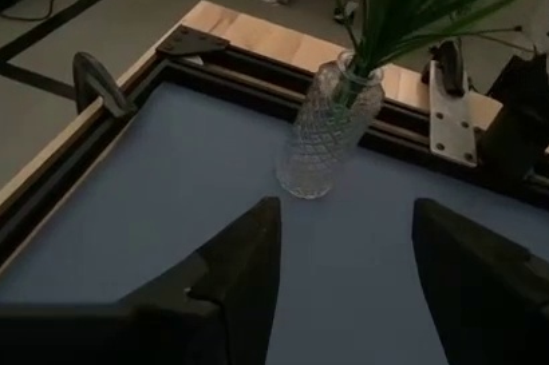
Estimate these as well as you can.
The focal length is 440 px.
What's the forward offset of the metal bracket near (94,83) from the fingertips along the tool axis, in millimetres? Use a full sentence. Along where the gripper points, the separation between its tips and the metal bracket near (94,83) is 277 mm.
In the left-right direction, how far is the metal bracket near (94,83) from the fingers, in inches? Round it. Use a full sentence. Measured left/right from the fingertips, the metal bracket near (94,83) sits 8 in to the left.
